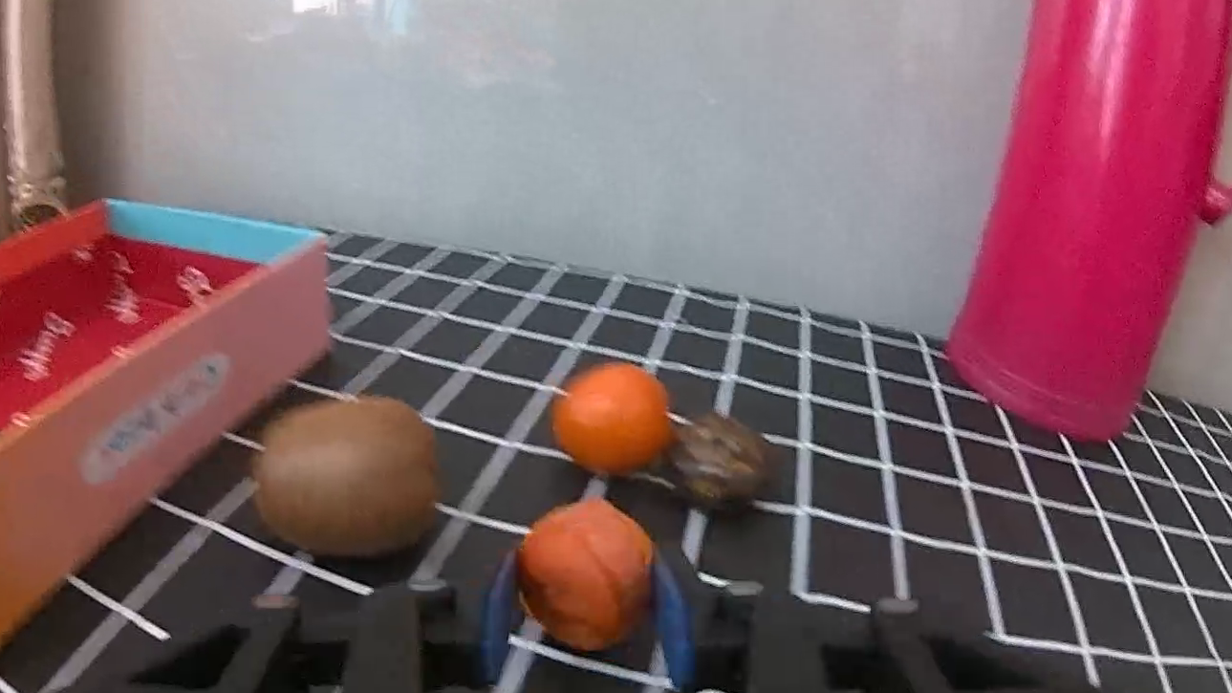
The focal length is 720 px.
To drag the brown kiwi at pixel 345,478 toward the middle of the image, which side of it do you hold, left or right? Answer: right
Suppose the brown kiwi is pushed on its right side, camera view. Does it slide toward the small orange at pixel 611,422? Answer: no
